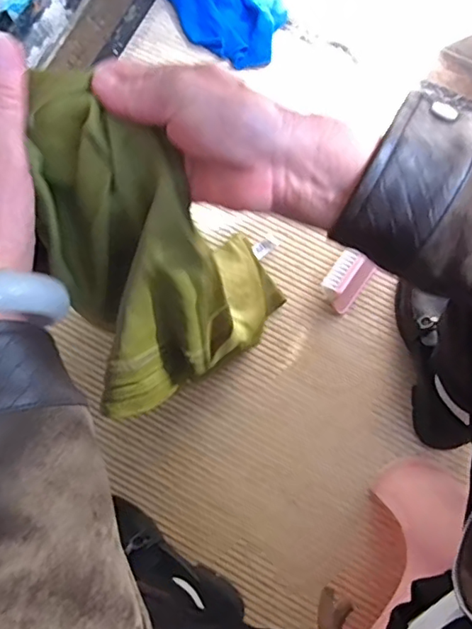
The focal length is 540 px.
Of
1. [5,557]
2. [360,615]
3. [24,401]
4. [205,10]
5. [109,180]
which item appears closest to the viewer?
[5,557]

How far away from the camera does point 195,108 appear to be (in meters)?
0.246

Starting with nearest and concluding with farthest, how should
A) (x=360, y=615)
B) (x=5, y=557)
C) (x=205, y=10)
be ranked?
(x=5, y=557) → (x=360, y=615) → (x=205, y=10)

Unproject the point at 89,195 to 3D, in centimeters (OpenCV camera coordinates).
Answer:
(-8.4, -6.9, 30.6)

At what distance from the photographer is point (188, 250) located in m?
0.309

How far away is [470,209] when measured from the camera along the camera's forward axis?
24.5cm

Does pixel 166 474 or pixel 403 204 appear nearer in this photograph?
pixel 403 204

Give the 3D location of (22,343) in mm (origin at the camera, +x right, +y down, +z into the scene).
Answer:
(-99, 13, 248)

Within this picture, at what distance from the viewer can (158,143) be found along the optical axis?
11.11 inches

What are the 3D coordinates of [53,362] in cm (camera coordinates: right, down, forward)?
(-9.0, 2.4, 26.5)

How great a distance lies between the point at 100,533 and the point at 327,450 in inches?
19.58

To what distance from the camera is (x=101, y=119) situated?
0.914 ft

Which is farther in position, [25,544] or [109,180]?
[109,180]

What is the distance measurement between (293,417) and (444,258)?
0.476m

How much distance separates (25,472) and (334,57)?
0.768 metres

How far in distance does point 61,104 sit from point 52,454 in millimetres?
180

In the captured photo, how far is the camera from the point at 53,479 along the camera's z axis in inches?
9.21

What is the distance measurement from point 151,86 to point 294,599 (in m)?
0.627

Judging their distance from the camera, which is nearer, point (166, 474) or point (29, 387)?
point (29, 387)

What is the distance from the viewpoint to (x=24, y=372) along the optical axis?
243mm

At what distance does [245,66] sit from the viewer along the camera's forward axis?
31.18 inches

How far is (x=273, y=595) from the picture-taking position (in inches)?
26.29

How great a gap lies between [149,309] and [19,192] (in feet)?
0.356
